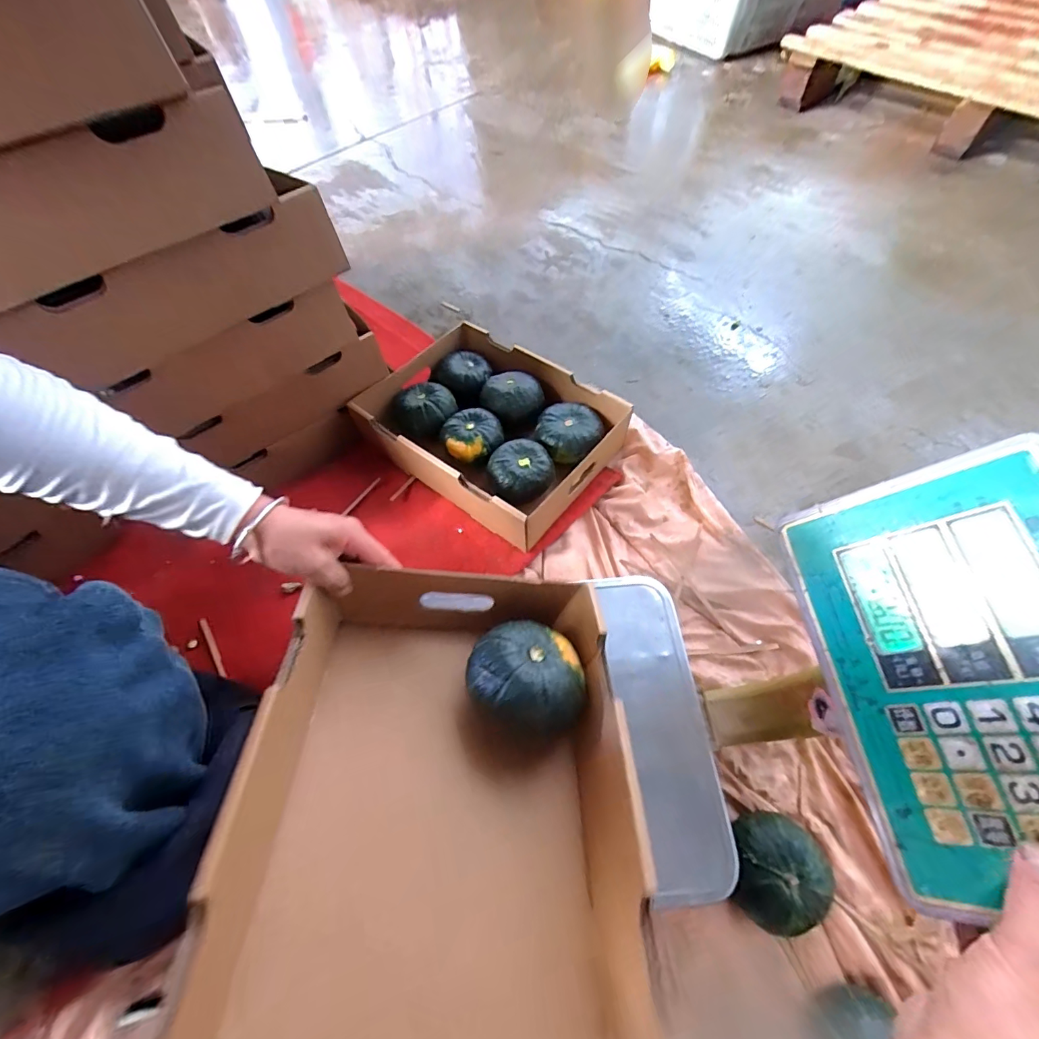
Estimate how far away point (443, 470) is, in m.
0.64
